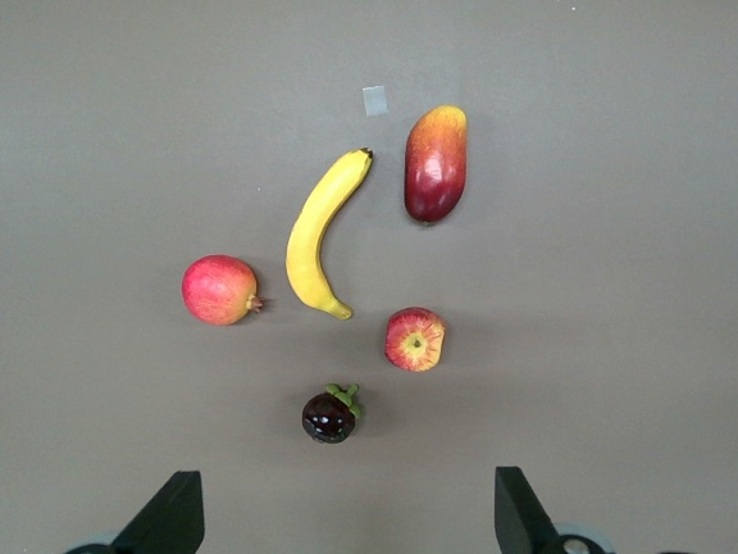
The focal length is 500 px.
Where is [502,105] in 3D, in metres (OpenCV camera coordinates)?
(0.147, -0.187, 0.545)

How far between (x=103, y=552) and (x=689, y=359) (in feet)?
2.086

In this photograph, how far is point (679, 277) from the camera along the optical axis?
555mm

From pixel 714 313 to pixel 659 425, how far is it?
0.147 metres

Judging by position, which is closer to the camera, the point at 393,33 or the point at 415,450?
the point at 393,33

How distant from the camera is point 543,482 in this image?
1.973ft

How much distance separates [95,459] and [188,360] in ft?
0.621

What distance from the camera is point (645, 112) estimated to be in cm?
53.5

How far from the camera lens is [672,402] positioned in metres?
0.576

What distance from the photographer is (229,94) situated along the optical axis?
0.563 metres

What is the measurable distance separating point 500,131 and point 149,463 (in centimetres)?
59.1

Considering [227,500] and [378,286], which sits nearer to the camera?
[378,286]

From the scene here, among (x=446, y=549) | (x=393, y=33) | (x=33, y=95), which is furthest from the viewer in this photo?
(x=446, y=549)

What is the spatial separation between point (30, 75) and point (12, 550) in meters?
0.609

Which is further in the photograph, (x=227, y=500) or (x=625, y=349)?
(x=227, y=500)

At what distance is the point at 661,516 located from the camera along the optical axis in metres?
0.597

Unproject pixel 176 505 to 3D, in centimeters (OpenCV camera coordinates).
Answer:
(-5.1, 6.1, 13.0)

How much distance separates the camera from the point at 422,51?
543 millimetres

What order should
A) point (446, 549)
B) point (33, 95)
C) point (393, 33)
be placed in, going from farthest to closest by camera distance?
point (446, 549)
point (33, 95)
point (393, 33)

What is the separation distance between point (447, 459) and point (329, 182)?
14.26 inches

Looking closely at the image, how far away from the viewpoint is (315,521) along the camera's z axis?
0.630m

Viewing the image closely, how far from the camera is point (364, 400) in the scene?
602 mm

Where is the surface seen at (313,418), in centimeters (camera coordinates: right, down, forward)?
(-6.2, 16.0, 55.6)
